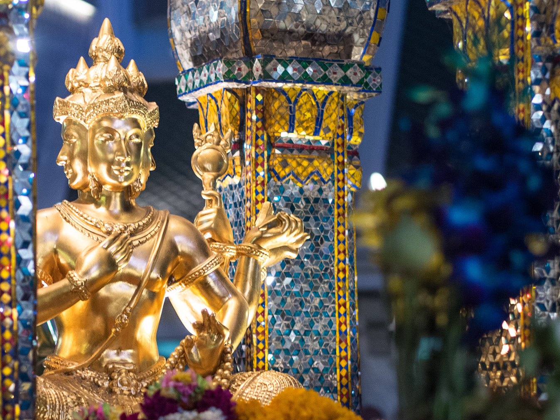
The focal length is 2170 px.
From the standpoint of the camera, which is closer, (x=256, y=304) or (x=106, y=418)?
(x=106, y=418)

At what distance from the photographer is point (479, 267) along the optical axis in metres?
4.76

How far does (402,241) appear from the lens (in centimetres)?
480

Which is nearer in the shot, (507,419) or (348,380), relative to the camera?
(507,419)

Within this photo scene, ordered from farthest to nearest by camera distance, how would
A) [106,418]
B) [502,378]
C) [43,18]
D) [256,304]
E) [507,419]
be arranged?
[43,18], [256,304], [502,378], [106,418], [507,419]

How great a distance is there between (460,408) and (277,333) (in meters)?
6.28

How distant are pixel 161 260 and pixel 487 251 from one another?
18.5 feet

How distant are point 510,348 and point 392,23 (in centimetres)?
783

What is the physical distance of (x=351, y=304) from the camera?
11.3 metres

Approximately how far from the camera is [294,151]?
37.3 feet

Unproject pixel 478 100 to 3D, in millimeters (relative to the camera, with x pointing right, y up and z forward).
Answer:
(451, 249, 4962)

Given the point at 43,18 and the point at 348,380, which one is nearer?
the point at 348,380

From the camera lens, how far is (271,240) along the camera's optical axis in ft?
35.4

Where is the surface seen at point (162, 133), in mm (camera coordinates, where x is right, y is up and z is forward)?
(-879, 573, 16218)

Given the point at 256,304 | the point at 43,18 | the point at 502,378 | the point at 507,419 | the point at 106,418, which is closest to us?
the point at 507,419

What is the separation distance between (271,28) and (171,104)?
5314mm

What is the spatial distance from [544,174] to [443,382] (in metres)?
0.52

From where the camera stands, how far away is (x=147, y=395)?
7676mm

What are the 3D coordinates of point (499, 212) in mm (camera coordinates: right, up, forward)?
(483, -6, 4790)

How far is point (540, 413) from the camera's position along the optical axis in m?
4.85

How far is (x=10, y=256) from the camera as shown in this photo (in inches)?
270

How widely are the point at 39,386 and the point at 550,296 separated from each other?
7.40 ft

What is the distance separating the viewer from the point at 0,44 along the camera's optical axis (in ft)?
22.9
